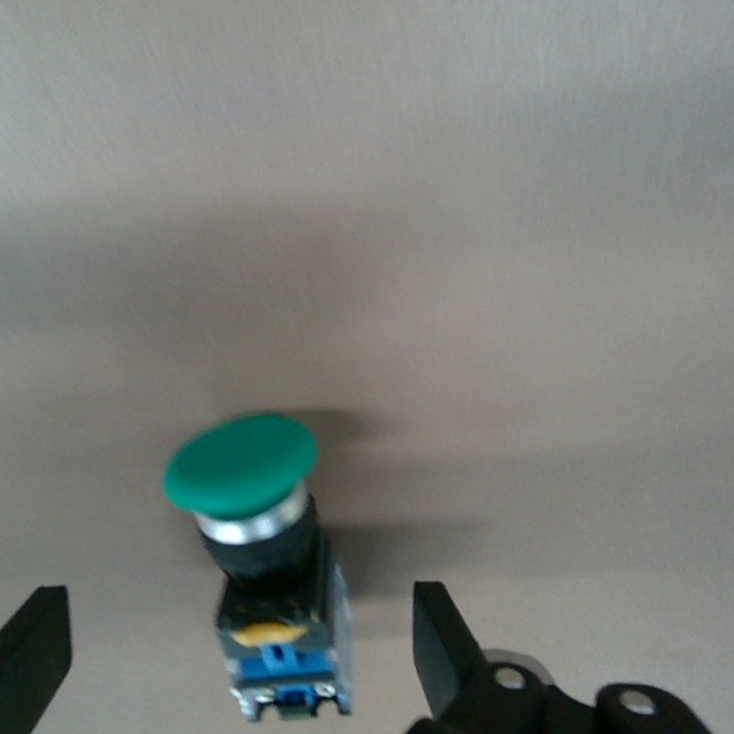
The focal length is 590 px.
you're the gripper. is the green-capped button @ [254, 575] less than 3.9 cm from your fingertips? Answer in JSON.
=> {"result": true}
